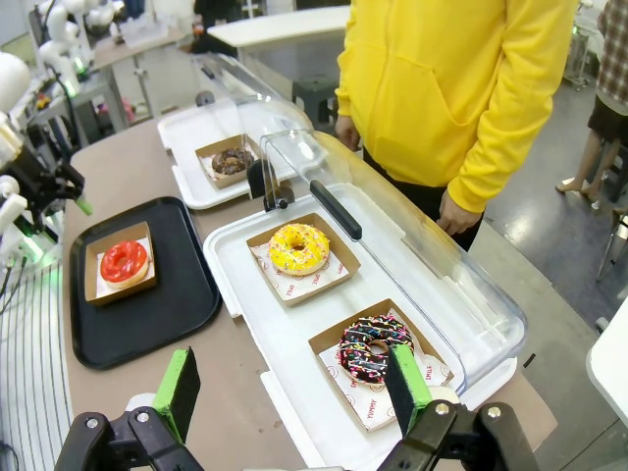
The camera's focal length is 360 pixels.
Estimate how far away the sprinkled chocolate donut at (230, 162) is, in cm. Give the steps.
True size ~ 8.7 cm
Edge pixels: (213, 167), (251, 154)
Size in the image = sqrt((251 - 213)**2 + (167 - 154)**2) = 40 px
Depth = focal length * true size / size in the image = 360 * 8.7 / 40 = 78.3 cm
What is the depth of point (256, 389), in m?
0.430
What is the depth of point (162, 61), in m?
2.521
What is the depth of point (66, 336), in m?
0.486
